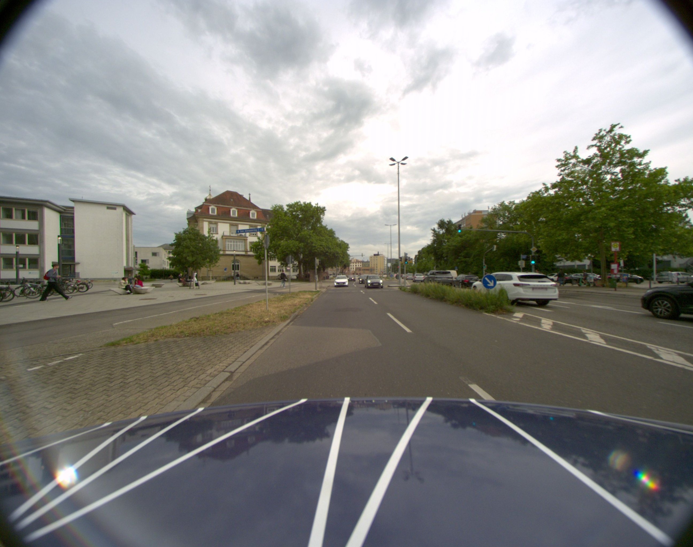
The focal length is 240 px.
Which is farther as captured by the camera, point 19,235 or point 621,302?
point 19,235

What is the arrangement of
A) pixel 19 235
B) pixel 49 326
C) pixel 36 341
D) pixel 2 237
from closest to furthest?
pixel 36 341 < pixel 49 326 < pixel 2 237 < pixel 19 235

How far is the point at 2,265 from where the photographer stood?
3064 centimetres

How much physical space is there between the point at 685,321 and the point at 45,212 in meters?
57.0

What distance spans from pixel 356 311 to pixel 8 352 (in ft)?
30.4

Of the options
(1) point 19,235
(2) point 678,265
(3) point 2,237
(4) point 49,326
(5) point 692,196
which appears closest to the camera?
(4) point 49,326

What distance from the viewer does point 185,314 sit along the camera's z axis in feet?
31.3

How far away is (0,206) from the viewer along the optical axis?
30.5 m

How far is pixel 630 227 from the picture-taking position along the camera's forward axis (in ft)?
59.7

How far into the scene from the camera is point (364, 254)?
59.2 meters

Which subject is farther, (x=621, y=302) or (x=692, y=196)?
(x=692, y=196)

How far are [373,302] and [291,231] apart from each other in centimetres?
3887

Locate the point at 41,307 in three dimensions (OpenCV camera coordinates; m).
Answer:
(-13.71, 1.41, 10.87)

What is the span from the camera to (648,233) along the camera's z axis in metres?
18.7

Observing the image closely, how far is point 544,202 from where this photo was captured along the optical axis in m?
21.7

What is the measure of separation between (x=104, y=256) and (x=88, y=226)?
15.9 feet

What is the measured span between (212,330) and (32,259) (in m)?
49.0

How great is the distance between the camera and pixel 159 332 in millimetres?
6452

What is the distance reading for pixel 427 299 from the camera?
14016 mm

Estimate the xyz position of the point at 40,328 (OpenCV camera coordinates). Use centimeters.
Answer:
(-873, 149, 691)

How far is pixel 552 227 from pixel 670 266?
54.4 meters

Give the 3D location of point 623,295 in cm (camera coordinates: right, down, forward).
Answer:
(1612, 111, 1423)
